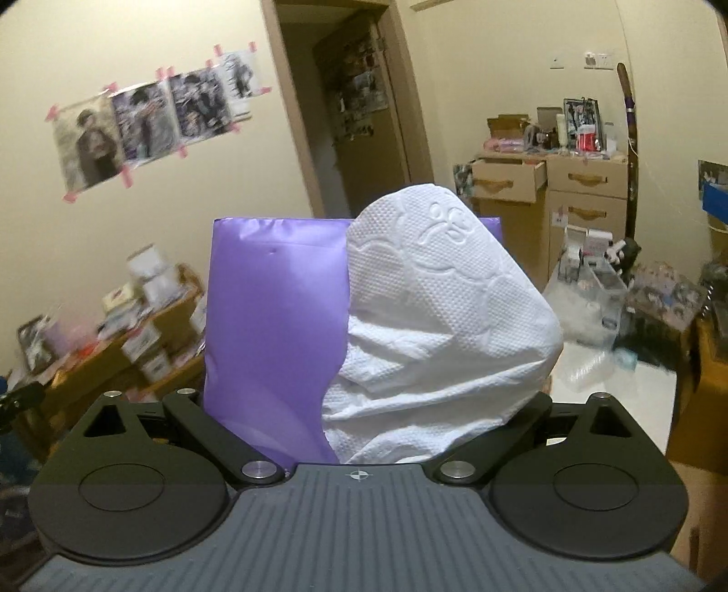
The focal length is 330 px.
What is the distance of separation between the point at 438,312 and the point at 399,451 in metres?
0.034

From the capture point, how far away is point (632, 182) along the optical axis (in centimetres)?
107.7

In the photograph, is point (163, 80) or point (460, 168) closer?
point (163, 80)

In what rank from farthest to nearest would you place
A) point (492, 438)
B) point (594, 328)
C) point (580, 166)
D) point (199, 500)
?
point (580, 166) → point (594, 328) → point (492, 438) → point (199, 500)

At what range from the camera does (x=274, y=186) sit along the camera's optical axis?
49.40 inches

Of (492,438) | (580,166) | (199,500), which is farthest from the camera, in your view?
(580,166)

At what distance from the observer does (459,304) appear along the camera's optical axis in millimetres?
73

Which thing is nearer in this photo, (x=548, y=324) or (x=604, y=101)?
(x=548, y=324)

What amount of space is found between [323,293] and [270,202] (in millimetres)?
1274

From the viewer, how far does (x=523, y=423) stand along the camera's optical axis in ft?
0.237

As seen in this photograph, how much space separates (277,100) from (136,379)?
1.123 metres

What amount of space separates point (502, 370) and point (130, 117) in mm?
1213

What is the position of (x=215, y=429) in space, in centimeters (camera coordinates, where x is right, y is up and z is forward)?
(-3.5, -3.3, 7.0)

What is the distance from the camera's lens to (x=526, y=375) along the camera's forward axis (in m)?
0.071

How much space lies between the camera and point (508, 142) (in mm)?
1419

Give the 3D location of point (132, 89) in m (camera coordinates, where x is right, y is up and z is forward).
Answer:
(-0.751, 0.656, 0.769)

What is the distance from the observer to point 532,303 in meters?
0.076

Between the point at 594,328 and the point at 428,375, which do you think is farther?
the point at 594,328

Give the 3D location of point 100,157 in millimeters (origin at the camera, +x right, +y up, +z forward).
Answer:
(-819, 417, 766)

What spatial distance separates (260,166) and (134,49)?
693 millimetres

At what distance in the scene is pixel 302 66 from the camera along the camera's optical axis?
2221mm

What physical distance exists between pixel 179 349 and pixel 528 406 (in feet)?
3.362

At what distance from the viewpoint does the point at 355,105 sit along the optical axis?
2071mm
